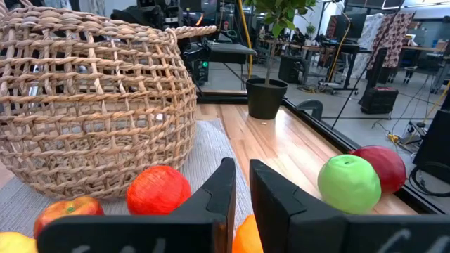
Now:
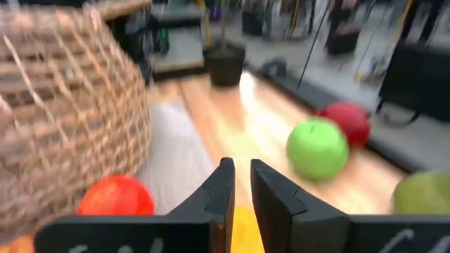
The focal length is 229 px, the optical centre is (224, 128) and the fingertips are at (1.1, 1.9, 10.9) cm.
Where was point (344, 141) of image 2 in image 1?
[377, 181]
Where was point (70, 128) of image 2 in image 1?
[138, 117]
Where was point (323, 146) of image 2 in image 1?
[356, 179]
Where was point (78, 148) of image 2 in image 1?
[140, 135]
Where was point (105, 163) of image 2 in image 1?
[156, 153]
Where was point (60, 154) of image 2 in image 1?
[126, 136]
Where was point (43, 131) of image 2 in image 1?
[119, 114]
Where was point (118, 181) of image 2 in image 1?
[165, 170]
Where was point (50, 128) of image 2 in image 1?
[124, 114]
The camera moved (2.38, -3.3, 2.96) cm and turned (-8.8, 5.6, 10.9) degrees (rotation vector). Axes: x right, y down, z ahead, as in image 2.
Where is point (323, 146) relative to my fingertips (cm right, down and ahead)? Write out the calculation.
Same point in image 1: (356, 179)
Lens distortion: small
Without the rotation = (356, 179) rotated by (8.8, -5.6, -10.9) degrees = (330, 120)
Parallax in y = 120 - 146 = -26 px
Pixels from centre = 120 - 128 = -8 px
Depth = (focal length * move down - pixels from centre * move ahead) / parallax = (229 * (-3.3) - (-8) * 2.96) / (-26) = (-755.7 - (-23.68)) / (-26) = -732.02 / (-26) = 28.2 cm
Right of the camera = (x - centre x) * depth / focal length = (323 - 224) * 28.2 / 229 = 12.2 cm
Down from the camera = (y - centre y) * depth / focal length = (146 - 128) * 28.2 / 229 = 2.2 cm
Offset = (right, down, depth) - fingertips = (12.2, 2.2, 28.2) - (1.1, 1.9, 10.9) = (11.1, 0.3, 17.3) cm
Is that point where the fingertips would close? no
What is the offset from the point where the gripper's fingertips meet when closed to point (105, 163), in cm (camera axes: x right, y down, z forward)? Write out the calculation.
Same point in image 1: (156, 153)
Lens distortion: small
Without the rotation = (156, 153) rotated by (8.8, -5.6, -10.9) degrees = (135, 133)
Parallax in x = 135 - 105 = 30 px
Pixels from centre = 135 - 224 = -89 px
Depth = (focal length * move right - pixels from centre * move ahead) / parallax = (229 * 2.38 - (-89) * 2.96) / 30 = (545.02 - (-263.44)) / 30 = 808.46 / 30 = 26.9 cm
Right of the camera = (x - centre x) * depth / focal length = (105 - 224) * 26.9 / 229 = -14.0 cm
Down from the camera = (y - centre y) * depth / focal length = (163 - 128) * 26.9 / 229 = 4.1 cm
Offset = (right, down, depth) - fingertips = (-14.0, 4.1, 26.9) - (1.1, 1.9, 10.9) = (-15.1, 2.2, 16.0) cm
Is that point where the fingertips would close? no
